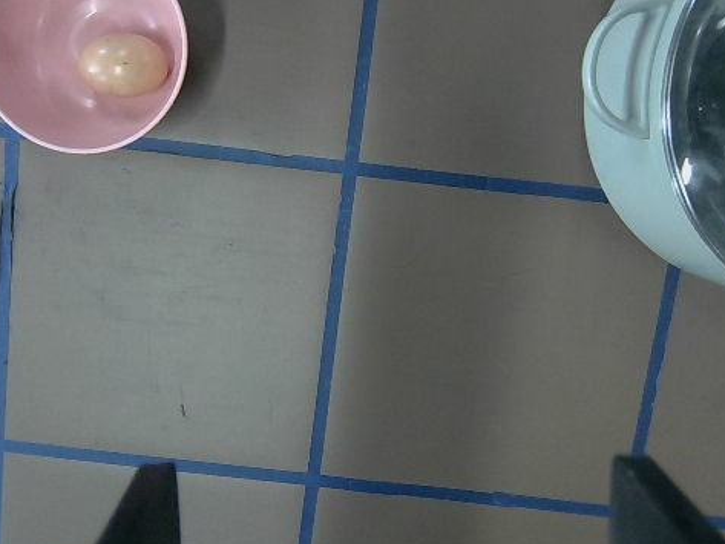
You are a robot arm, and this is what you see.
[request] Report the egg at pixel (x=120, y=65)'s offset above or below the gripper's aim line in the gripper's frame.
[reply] Up 5.0 inches.
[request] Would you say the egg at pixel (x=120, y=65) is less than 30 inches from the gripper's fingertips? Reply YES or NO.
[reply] YES.
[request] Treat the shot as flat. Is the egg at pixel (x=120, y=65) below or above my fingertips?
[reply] Above.
